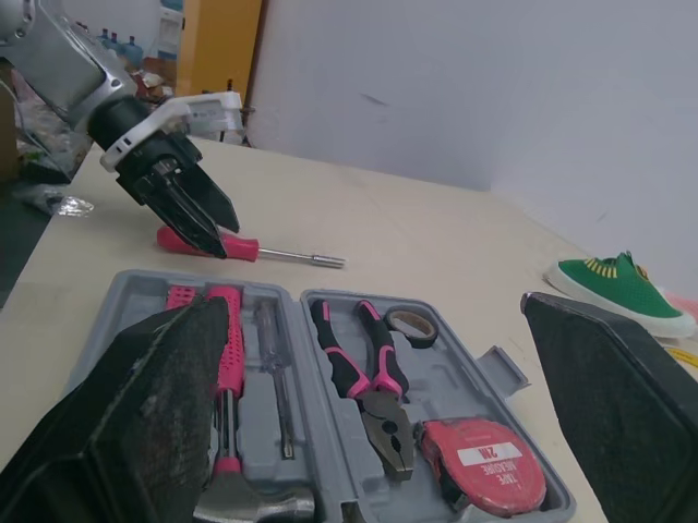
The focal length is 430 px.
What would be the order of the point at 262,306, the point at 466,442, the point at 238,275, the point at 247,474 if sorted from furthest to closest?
1. the point at 238,275
2. the point at 262,306
3. the point at 466,442
4. the point at 247,474

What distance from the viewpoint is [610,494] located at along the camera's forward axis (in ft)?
0.226

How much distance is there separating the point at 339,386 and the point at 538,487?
11.8 centimetres

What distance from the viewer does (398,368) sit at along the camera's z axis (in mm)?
279

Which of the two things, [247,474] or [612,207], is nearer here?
[247,474]

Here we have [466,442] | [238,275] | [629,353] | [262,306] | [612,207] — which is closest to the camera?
[629,353]

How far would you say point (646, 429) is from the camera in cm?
6.1

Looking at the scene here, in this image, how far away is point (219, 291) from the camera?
301 mm

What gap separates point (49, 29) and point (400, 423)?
35.1 centimetres

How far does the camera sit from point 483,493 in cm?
20.5

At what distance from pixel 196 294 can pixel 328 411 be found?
4.93 inches

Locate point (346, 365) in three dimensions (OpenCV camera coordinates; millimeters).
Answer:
(-3, 65, 270)

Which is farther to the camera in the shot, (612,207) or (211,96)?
(612,207)

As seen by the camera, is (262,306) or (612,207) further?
(612,207)

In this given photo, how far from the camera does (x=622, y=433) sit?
0.066 meters

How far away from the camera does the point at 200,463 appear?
0.077m

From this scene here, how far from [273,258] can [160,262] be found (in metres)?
0.102

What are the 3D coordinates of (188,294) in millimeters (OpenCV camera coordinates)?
(-111, 23, 291)

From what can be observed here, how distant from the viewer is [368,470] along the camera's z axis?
0.207 meters

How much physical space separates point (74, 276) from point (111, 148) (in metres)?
0.099

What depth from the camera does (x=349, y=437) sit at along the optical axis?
0.730 feet

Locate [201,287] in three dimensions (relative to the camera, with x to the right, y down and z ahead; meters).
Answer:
(-0.107, 0.018, 0.305)

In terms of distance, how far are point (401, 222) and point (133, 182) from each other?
37.9cm
